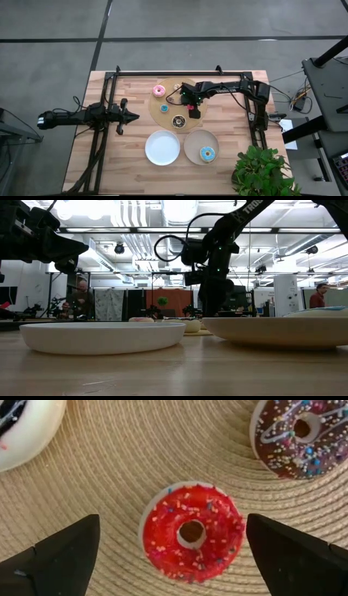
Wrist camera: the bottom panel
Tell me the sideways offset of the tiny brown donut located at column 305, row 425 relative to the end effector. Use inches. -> My estimate is 2.4 inches to the right.
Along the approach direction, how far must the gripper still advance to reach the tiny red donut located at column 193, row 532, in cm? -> 1.6 centimetres in the pointing direction.
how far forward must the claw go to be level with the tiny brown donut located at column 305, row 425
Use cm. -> It's 2.6 centimetres.
